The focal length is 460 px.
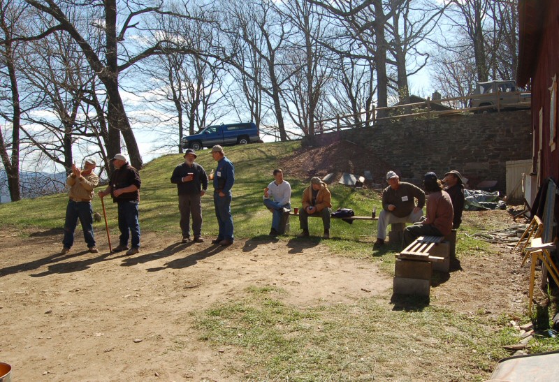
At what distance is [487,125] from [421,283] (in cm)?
1567

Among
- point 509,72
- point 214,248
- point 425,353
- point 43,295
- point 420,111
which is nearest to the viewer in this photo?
point 425,353

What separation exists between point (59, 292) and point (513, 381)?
17.0ft

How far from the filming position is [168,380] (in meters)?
3.46

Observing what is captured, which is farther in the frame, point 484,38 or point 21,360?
point 484,38

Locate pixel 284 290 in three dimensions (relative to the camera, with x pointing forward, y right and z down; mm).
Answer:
(5602, 64, 1214)

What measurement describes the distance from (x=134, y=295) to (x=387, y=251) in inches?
163

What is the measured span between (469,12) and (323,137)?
14.2 metres

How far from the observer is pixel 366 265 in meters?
6.89

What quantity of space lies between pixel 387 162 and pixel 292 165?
13.5 ft

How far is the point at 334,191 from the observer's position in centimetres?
1556

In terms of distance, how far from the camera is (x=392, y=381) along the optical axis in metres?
3.28

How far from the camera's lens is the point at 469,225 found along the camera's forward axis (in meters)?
10.8

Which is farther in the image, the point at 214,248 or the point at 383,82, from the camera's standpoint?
the point at 383,82

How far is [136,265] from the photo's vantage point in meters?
7.08

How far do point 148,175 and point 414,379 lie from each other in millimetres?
18628

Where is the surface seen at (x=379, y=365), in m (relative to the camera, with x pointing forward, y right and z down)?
(3.53, 0.77, 1.34)

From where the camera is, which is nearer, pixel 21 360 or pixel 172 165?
pixel 21 360

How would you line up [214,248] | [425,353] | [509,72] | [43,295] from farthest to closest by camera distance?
1. [509,72]
2. [214,248]
3. [43,295]
4. [425,353]

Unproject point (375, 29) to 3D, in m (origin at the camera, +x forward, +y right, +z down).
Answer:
(22.83, 4.76, -7.99)

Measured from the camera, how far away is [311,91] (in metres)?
23.8

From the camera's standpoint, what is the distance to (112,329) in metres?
4.53

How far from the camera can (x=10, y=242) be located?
9328 mm
